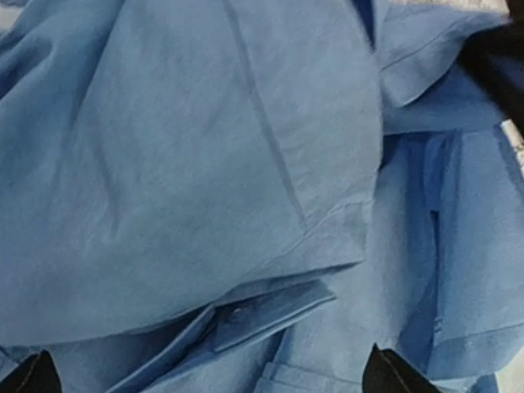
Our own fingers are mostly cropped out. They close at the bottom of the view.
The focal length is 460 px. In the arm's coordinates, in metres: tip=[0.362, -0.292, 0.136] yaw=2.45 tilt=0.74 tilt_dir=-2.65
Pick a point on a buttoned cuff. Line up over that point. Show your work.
Buttoned cuff: at (275, 319)
Where the gripper would land: (130, 314)
Gap right in the picture ≈ 0.044 m
Gap up in the picture ≈ 0.004 m
Picture right, in the arm's axes = (cos(yaw), sin(yaw)) = (cos(2.45), sin(2.45)) = (-0.770, 0.638)
Picture up, in the arm's axes = (-sin(yaw), cos(yaw)) = (-0.638, -0.770)
Move = gap right · picture right + gap up · picture up = 0.044 · (-0.770, 0.638) + 0.004 · (-0.638, -0.770) = (-0.036, 0.025) m
Target = tip + move = (0.362, -0.292) + (-0.036, 0.025) = (0.326, -0.267) m
Length of the move = √((-0.036)² + 0.025²) = 0.044 m
Lined up before the move (within 0.02 m)? 0.044 ≥ 0.02, so no
